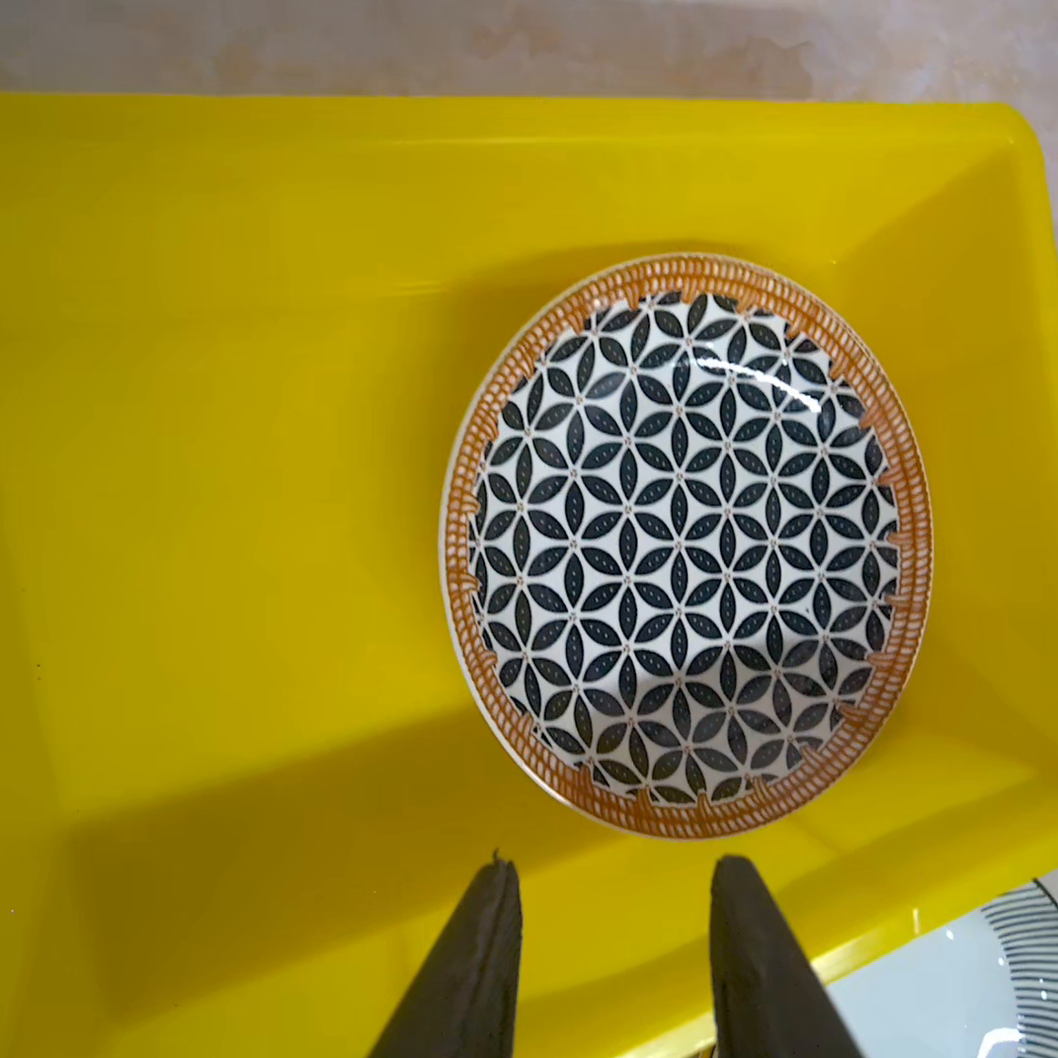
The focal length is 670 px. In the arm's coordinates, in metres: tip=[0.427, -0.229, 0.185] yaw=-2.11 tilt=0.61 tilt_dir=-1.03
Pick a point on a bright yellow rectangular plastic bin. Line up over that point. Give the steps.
Bright yellow rectangular plastic bin: at (88, 790)
Going straight down, the gripper lands at: (460, 705)
Offset right in the picture: about -0.118 m
Offset up in the picture: about -0.019 m
Picture right, in the arm's axes = (cos(yaw), sin(yaw)) = (cos(-2.11), sin(-2.11)) = (-0.513, -0.858)
Picture up, in the arm's axes = (-sin(yaw), cos(yaw)) = (0.858, -0.513)
Move = offset right * picture right + offset up * picture up = -0.118 * (-0.513, -0.858) + (-0.019) * (0.858, -0.513) = (0.044, 0.111) m
New position = tip + move = (0.427, -0.229) + (0.044, 0.111) = (0.471, -0.118) m
Length of the move = sqrt(0.044^2 + 0.111^2) = 0.119 m
Lined up to begin with (within 0.02 m)? 0.119 >= 0.02, so no
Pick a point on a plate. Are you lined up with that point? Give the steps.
Plate: at (688, 564)
Going straight down, the gripper lands at: (460, 705)
Offset right in the picture: about 0.090 m
Offset up in the picture: about 0.050 m
Picture right, in the arm's axes = (cos(yaw), sin(yaw)) = (cos(-2.11), sin(-2.11)) = (-0.513, -0.858)
Picture up, in the arm's axes = (-sin(yaw), cos(yaw)) = (0.858, -0.513)
Move = offset right * picture right + offset up * picture up = 0.090 * (-0.513, -0.858) + 0.050 * (0.858, -0.513) = (-0.003, -0.103) m
New position = tip + move = (0.427, -0.229) + (-0.003, -0.103) = (0.424, -0.332) m
Length of the move = sqrt((-0.003)^2 + (-0.103)^2) = 0.103 m
Lined up (within 0.02 m)? 0.103 >= 0.02, so no
